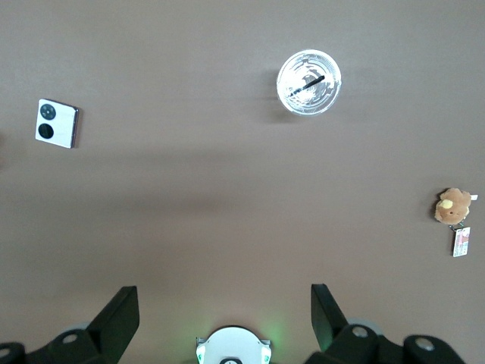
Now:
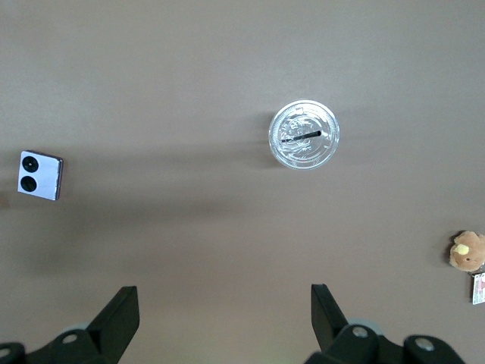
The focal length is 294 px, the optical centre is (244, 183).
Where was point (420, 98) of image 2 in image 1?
[417, 60]
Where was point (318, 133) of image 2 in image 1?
[322, 77]
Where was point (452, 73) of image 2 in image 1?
[447, 38]
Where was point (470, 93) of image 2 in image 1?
[463, 57]
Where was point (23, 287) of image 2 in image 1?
[37, 232]
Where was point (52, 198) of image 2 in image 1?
[68, 146]
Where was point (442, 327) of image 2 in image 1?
[425, 278]
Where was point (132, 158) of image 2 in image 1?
[145, 109]
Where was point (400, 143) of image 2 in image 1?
[396, 103]
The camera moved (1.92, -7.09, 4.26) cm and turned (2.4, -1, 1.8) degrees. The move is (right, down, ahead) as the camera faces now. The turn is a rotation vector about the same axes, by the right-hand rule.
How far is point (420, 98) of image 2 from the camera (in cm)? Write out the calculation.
In image 1: (417, 60)
Lens distortion: small
Without the rotation = (417, 60) rotated by (-2.4, 1, -1.8) degrees = (417, 68)
Parallax in y = 68 - 98 = -30 px
Pixels from centre = 68 - 183 = -115 px
Depth = (focal length * move down - pixels from centre * move ahead) / parallax = (294 * (-7.09) - (-115) * 4.26) / (-30) = (-2084.46 - (-489.9)) / (-30) = -1594.56 / (-30) = 53.2 cm
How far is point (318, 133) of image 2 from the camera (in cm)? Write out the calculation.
In image 1: (322, 77)
Lens distortion: small
Without the rotation = (322, 77) rotated by (-2.4, 1, -1.8) degrees = (323, 88)
Parallax in y = 88 - 133 = -45 px
Pixels from centre = 88 - 183 = -95 px
Depth = (focal length * move down - pixels from centre * move ahead) / parallax = (294 * (-7.09) - (-95) * 4.26) / (-45) = (-2084.46 - (-404.7)) / (-45) = -1679.76 / (-45) = 37.3 cm
